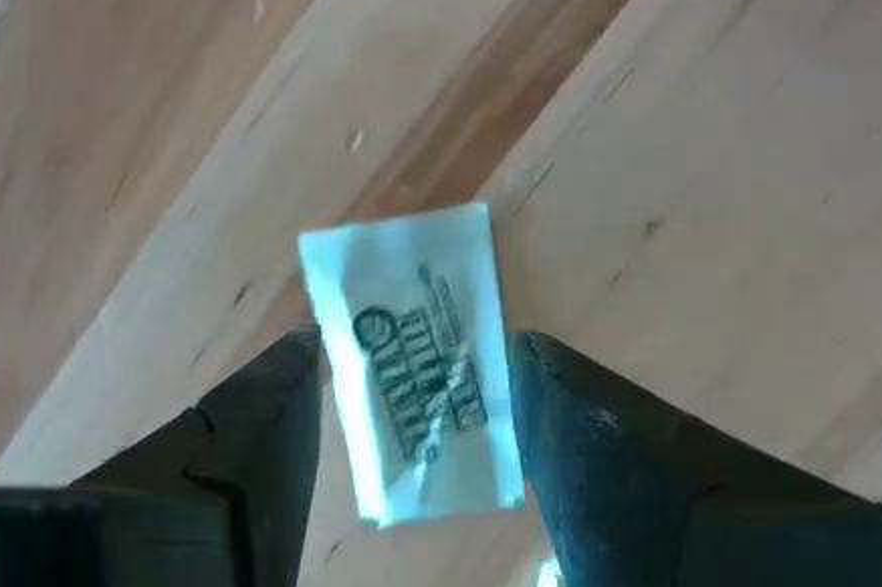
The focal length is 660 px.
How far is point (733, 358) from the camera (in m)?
0.129
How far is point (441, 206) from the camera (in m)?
0.121
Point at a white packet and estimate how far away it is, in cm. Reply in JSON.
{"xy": [400, 275], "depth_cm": 12.1}
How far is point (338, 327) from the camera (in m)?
0.123
